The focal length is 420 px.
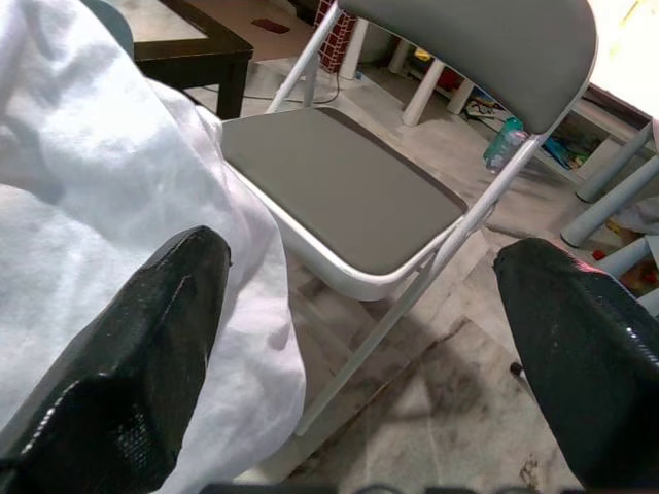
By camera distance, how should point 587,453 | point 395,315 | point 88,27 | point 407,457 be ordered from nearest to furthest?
point 587,453 < point 88,27 < point 395,315 < point 407,457

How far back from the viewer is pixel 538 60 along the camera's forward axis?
2.107ft

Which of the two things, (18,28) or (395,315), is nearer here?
(18,28)

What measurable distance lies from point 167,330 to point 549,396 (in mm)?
71

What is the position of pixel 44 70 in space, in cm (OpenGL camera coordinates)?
(-9.6, 5.8, -13.8)

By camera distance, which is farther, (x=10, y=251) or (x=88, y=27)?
(x=88, y=27)

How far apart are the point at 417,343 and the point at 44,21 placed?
98.9 centimetres

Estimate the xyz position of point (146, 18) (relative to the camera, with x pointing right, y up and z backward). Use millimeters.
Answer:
(-380, 469, -854)

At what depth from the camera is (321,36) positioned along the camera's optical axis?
769 millimetres

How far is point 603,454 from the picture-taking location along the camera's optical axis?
65 millimetres

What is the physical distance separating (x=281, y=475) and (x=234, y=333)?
0.68m

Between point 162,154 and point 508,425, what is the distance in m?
1.02

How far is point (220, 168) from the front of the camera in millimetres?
173

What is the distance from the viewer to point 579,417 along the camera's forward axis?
7.0 centimetres

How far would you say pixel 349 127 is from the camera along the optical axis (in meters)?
0.86

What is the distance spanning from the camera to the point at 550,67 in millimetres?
636

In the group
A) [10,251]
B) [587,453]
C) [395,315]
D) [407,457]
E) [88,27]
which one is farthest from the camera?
[407,457]

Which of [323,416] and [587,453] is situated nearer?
[587,453]

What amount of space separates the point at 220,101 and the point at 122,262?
33.22 inches

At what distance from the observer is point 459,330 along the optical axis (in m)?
1.09

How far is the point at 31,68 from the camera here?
135 mm

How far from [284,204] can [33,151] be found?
0.46 m

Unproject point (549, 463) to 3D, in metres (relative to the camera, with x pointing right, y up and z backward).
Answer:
(0.489, -0.490, -0.911)
